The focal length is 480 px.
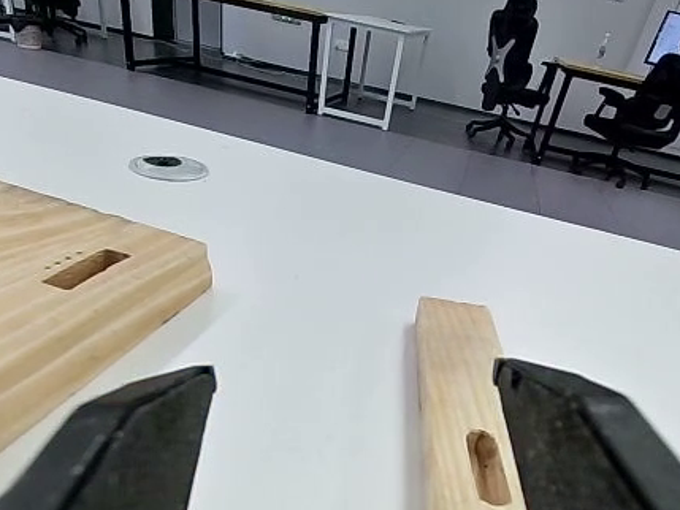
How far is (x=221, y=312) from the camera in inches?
8.78

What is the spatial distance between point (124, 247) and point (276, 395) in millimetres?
98

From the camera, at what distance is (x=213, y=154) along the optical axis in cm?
41.7

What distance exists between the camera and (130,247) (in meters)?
0.22

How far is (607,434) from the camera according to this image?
0.193ft

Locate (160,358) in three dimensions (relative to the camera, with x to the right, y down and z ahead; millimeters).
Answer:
(-70, 41, 190)

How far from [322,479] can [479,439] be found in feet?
0.18

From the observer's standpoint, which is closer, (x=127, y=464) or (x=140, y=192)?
(x=127, y=464)

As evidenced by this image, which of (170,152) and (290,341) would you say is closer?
(290,341)

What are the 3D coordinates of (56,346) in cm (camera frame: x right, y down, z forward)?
(-9.3, 3.1, 16.3)

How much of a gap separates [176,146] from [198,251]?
8.60 inches

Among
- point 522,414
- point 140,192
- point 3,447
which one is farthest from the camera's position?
point 140,192

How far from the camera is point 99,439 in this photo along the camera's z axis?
6.3cm

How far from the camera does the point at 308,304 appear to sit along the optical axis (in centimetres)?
23.8

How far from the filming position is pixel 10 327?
16.3cm

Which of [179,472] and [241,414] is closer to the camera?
[179,472]

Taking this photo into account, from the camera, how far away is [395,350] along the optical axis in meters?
0.21

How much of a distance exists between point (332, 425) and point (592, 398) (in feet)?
0.39

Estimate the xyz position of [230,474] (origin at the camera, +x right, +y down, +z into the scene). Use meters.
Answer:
(-0.035, 0.070, 0.148)

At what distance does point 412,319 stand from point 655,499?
191 mm

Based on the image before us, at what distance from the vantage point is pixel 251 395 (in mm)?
178

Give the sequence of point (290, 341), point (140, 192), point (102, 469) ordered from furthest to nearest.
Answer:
point (140, 192) > point (290, 341) > point (102, 469)

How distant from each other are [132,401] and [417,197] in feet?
1.13
